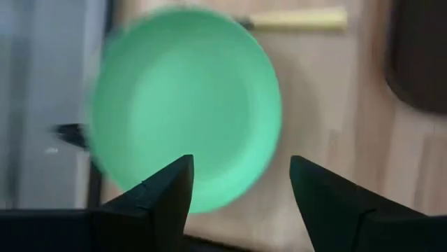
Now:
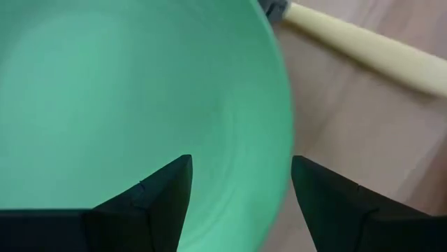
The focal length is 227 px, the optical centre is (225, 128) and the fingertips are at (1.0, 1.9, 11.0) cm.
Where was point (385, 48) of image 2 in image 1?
[302, 16]
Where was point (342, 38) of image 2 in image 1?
[281, 22]
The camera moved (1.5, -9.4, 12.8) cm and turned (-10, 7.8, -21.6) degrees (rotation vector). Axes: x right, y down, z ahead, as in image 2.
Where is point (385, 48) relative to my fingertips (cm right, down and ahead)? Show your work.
Same point in image 1: (302, 16)
Lens distortion: small
With the camera's turn undone = (302, 16) rotated by (10, -7.8, 21.6) degrees = (319, 4)
Parallax in x = 319 − 385 = -66 px
Pixels from centre = 319 − 225 = 94 px
Depth = (focal length × move right − pixels from centre × move ahead) ÷ parallax = (227 × 1.5 − 94 × 12.8) ÷ (-66) = (340.5 − 1203.2) ÷ (-66) = -862.7 ÷ (-66) = 13.1 cm
Right of the camera = (x − centre x) × depth ÷ focal length = (385 − 225) × 13.1 ÷ 227 = 9.2 cm
Down from the camera = (y − centre y) × depth ÷ focal length = (48 − 128) × 13.1 ÷ 227 = -4.6 cm
Offset = (right, down, depth) − fingertips = (9.2, -4.6, 13.1) − (1.0, 1.9, 11.0) = (8.2, -6.5, 2.1) cm
Between the fingers? no
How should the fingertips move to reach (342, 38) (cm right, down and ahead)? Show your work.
Same point in image 1: (281, 22)
Lens distortion: small
With the camera's turn undone = (281, 22) rotated by (10, -7.8, 21.6) degrees = (298, 0)
Parallax in x = 298 − 342 = -44 px
Pixels from centre = 298 − 225 = 73 px
Depth = (focal length × move right − pixels from centre × move ahead) ÷ parallax = (227 × 1.5 − 73 × 12.8) ÷ (-44) = (340.5 − 934.4) ÷ (-44) = -593.9 ÷ (-44) = 13.5 cm
Right of the camera = (x − centre x) × depth ÷ focal length = (342 − 225) × 13.5 ÷ 227 = 7.0 cm
Down from the camera = (y − centre y) × depth ÷ focal length = (38 − 128) × 13.5 ÷ 227 = -5.4 cm
Offset = (right, down, depth) − fingertips = (7.0, -5.4, 13.5) − (1.0, 1.9, 11.0) = (6.0, -7.3, 2.5) cm
Between the fingers? no
